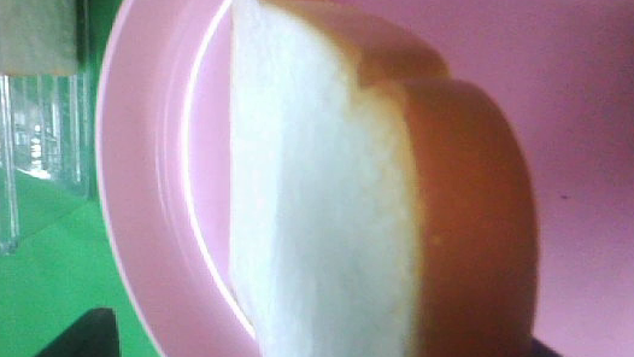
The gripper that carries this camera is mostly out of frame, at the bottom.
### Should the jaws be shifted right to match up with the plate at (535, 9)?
yes

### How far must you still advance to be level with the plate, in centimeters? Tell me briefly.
Estimated 5.0 centimetres.

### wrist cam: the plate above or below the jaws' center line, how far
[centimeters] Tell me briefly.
Looks like 6.0 centimetres up.

